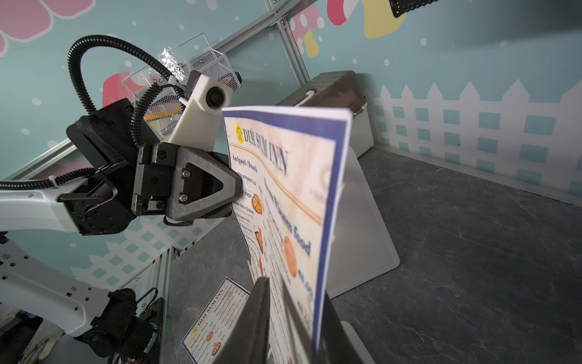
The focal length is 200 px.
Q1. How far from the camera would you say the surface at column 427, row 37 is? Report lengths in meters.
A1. About 0.373 meters

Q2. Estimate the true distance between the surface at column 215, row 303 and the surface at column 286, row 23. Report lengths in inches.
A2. About 31.0 inches

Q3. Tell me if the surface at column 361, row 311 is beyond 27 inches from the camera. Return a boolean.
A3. False

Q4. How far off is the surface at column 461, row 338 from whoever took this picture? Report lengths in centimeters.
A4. About 25.7 centimeters

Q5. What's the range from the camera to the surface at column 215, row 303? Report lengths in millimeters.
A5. About 473 millimeters

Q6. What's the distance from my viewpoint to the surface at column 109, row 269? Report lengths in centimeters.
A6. About 68.6 centimeters

